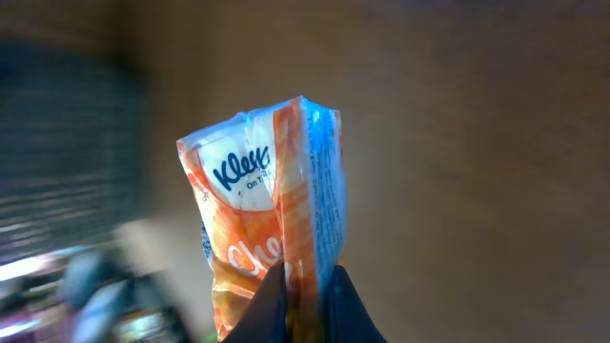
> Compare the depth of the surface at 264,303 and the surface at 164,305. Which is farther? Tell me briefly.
The surface at 164,305 is further away.
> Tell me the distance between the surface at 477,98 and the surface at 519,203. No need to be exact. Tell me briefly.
Straight line: 68mm.
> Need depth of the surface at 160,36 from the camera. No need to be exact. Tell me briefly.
528mm or so.
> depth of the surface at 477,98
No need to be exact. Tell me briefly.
Depth: 192mm.
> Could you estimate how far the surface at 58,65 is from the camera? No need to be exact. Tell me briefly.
About 508mm.
